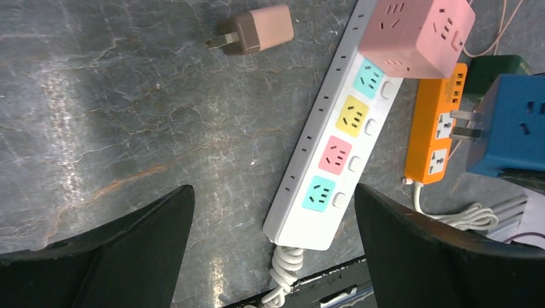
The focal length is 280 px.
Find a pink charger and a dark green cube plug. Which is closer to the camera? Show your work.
Pink charger: at (417, 31), depth: about 20.5 cm
Dark green cube plug: at (489, 65), depth: about 38.3 cm
Depths: 20.5 < 38.3
Answer: pink charger
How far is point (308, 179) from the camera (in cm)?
26.6
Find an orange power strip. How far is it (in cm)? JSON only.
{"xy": [439, 91], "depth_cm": 33.6}
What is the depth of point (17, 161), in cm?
17.8
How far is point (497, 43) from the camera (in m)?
0.423
